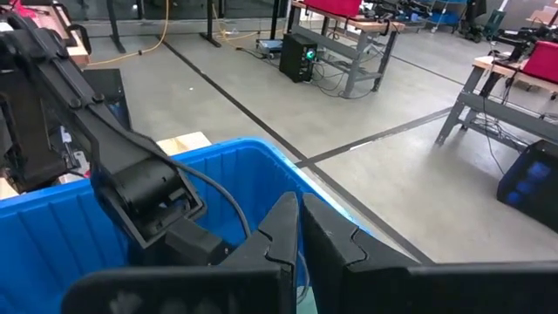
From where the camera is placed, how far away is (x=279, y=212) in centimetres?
8.6

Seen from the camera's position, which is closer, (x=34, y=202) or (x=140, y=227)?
(x=140, y=227)

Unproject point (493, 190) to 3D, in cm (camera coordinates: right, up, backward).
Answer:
(176.1, -28.7, -231.0)

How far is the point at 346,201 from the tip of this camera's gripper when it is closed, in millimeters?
1991

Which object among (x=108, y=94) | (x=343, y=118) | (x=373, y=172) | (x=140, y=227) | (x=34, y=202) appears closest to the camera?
(x=140, y=227)

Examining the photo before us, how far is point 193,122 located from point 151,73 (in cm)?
132.1

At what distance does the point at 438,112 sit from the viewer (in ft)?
11.39

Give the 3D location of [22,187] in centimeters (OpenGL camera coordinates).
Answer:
(-46.4, -5.7, -51.1)

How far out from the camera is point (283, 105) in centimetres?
312.5

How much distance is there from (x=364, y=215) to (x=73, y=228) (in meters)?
1.77

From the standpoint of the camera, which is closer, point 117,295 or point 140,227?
point 117,295

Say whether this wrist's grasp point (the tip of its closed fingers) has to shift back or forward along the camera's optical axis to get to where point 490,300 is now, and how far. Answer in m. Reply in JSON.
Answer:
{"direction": "back", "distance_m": 0.071}

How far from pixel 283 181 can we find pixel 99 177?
29.6 cm

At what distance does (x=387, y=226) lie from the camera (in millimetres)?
1871

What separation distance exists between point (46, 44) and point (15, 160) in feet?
0.99

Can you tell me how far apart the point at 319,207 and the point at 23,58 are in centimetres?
35.9

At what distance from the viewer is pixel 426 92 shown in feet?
12.96

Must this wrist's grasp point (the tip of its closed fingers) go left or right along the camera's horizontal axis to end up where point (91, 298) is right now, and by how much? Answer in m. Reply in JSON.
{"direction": "left", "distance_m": 0.034}

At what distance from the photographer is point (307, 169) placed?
89.05 inches

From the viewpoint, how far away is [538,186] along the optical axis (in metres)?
2.00

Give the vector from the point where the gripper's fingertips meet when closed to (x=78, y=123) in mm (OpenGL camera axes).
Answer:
(-209, 50, -170)

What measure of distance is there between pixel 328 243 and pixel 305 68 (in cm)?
376.0

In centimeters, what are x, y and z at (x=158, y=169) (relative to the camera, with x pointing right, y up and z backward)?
(-12.1, -1.4, -28.7)

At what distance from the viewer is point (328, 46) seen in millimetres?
3543

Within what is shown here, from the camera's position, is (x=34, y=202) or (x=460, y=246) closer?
(x=34, y=202)

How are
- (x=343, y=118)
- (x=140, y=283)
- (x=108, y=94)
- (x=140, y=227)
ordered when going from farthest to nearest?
(x=343, y=118) > (x=108, y=94) > (x=140, y=227) > (x=140, y=283)

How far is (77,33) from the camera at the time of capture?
158.2 centimetres
